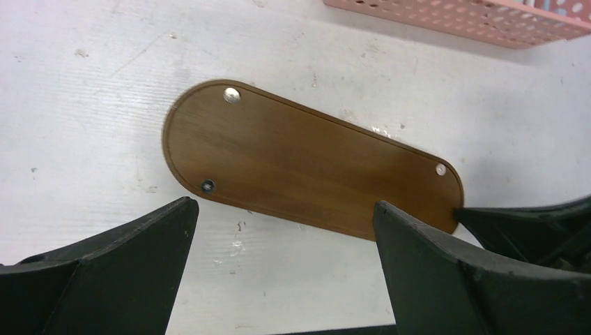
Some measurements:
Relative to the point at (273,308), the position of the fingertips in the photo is higher.
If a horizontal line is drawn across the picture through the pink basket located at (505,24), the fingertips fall below it.
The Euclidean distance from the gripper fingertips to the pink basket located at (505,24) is 30.8 cm.
